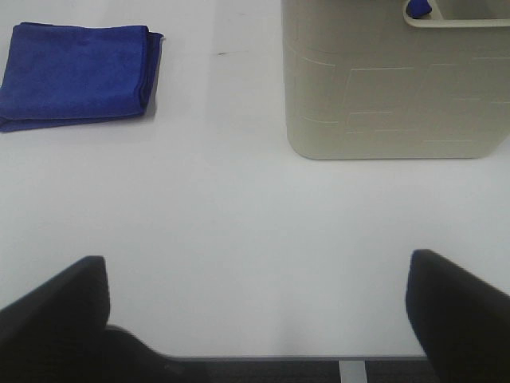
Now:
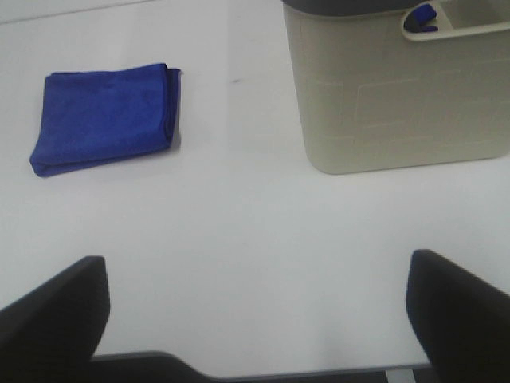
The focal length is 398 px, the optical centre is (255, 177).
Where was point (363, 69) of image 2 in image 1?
[358, 50]
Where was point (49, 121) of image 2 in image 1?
[14, 73]
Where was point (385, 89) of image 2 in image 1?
[377, 76]
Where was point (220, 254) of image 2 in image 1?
[188, 231]
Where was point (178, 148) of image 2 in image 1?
[152, 117]
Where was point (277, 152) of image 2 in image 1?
[257, 132]
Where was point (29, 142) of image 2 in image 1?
out of view
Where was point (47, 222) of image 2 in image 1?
[3, 181]
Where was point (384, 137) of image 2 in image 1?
[368, 127]
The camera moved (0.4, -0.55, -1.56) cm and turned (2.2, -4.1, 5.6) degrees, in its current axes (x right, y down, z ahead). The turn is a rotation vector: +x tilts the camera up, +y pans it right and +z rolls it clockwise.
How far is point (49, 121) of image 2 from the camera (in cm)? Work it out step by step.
In image 1: (14, 73)
Lens distortion: small
With the camera's turn undone = (14, 73) rotated by (-2.2, 4.1, -5.6) degrees = (45, 114)
Shift in y = 114 - 121 = -7 px, too small to triangulate
Depth by eye ≈ 49.1 cm
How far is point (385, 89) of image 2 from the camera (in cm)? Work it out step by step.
In image 1: (377, 76)
Lens distortion: small
With the camera's turn undone = (377, 76) rotated by (-2.2, 4.1, -5.6) degrees = (398, 77)
Shift in x = 398 - 385 = 13 px
Pixels from centre = 398 - 255 = 143 px
Depth = (focal length × move right - pixels from centre × move ahead) / shift = (398 × 0.4 - 143 × (-1.56)) / 13 = (159.2 - (-223.08)) / 13 = 382.28 / 13 = 29.4 cm
